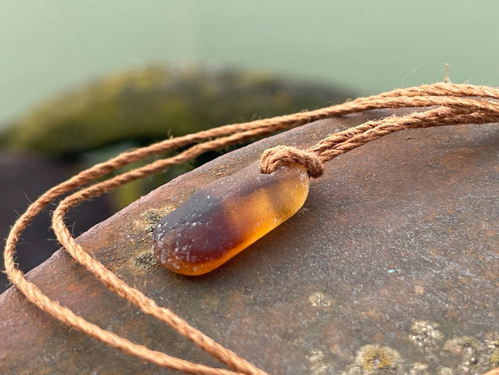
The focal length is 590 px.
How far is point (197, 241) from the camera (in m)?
0.09
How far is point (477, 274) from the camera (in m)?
0.09
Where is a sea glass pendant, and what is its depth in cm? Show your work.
Location: (227, 218)
Opposite edges: (157, 257), (307, 173)
Size in pixels = sqrt((307 - 157)**2 + (257 - 173)**2) = 172 px
Actual size ~ 2.8 cm
Depth = focal length * actual size / size in pixels = 590 * 2.8 / 172 = 9.6 cm
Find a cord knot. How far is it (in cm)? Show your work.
Location: (290, 158)
Opposite edges: (260, 157), (323, 164)
Size in pixels = sqrt((323 - 260)**2 + (164 - 157)**2) = 63 px
Actual size ~ 1.1 cm
Depth = focal length * actual size / size in pixels = 590 * 1.1 / 63 = 10.3 cm
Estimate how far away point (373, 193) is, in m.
0.11
